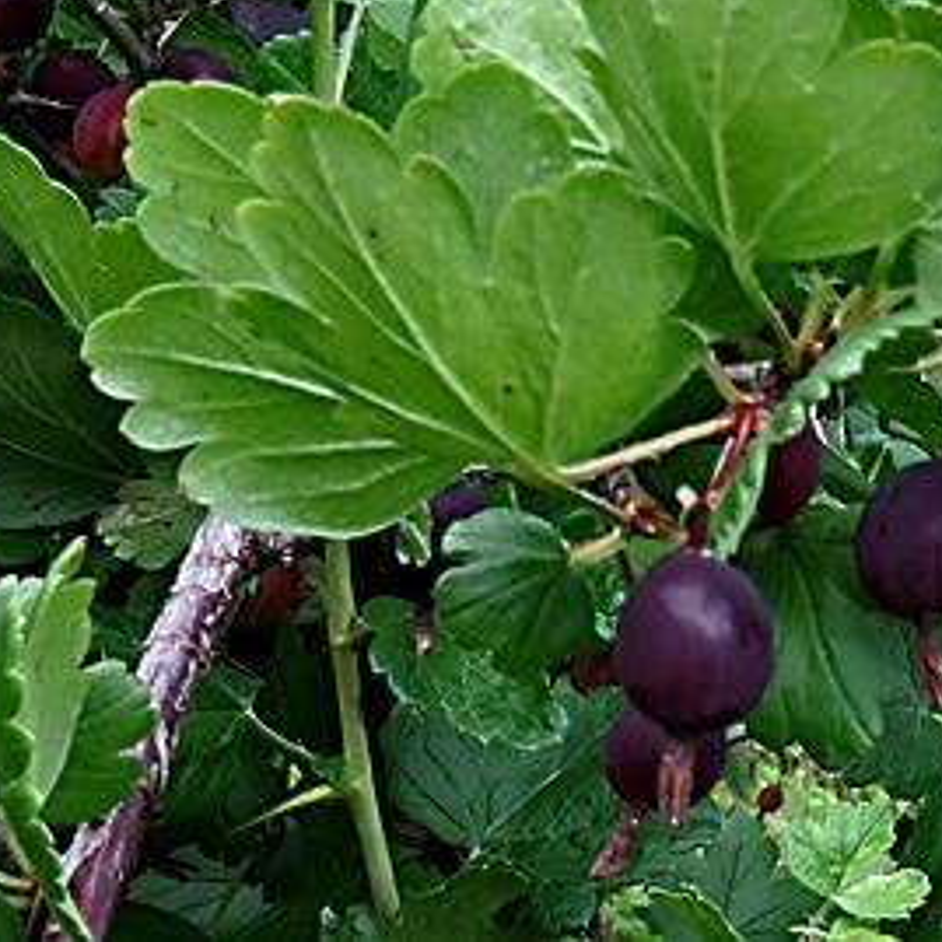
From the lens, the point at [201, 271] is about 29.2 centimetres away.
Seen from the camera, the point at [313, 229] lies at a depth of 28.4 centimetres.
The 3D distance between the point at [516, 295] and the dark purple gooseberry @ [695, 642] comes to 3.0 centimetres.
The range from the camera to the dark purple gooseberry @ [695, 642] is 28.7 centimetres.
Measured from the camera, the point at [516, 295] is 28.2 centimetres away.
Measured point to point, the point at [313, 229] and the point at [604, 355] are 2.4 centimetres apart.
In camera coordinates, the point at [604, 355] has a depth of 28.4 centimetres.
